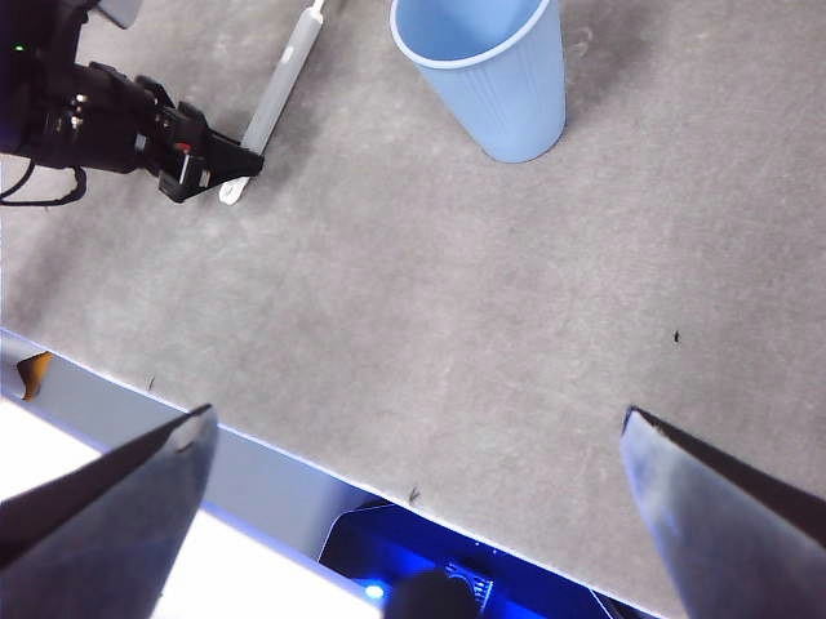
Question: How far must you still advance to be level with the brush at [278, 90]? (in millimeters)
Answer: Around 366 mm forward.

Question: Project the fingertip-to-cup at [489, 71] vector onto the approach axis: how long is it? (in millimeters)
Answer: Roughly 173 mm.

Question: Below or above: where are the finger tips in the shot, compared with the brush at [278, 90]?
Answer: The finger tips appear below the brush at [278, 90] in the shot.

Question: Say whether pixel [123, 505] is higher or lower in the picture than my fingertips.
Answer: In the picture, pixel [123, 505] appears lower than the fingertips.

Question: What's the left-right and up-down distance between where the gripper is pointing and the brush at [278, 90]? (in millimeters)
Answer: Shift it 111 mm left and 66 mm up.

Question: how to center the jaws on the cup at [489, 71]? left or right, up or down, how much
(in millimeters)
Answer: Move 31 mm right and 77 mm up to align with the cup at [489, 71].

